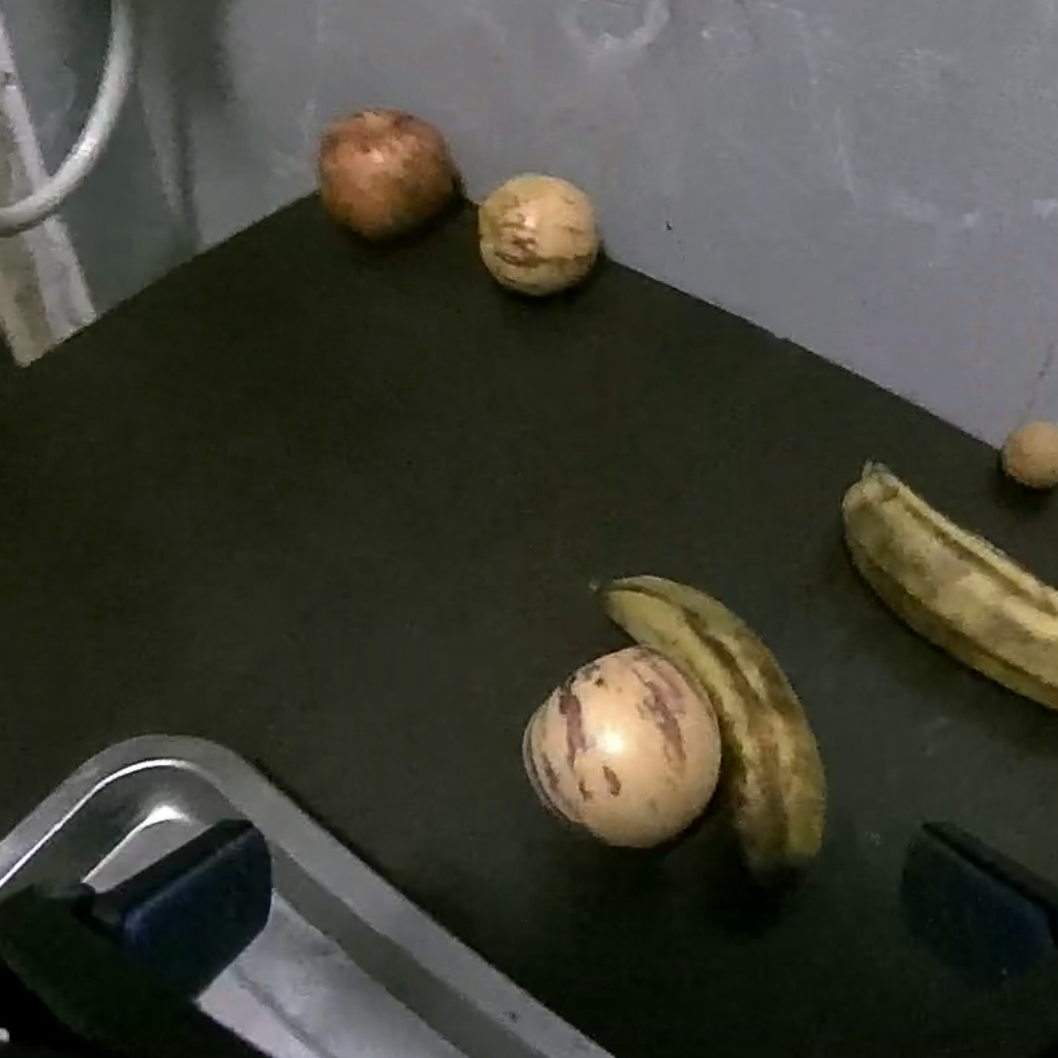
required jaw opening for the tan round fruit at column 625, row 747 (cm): 4.7
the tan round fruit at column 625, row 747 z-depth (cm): 23.1
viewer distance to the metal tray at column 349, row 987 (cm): 23.9
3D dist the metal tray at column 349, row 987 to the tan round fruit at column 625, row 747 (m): 0.098
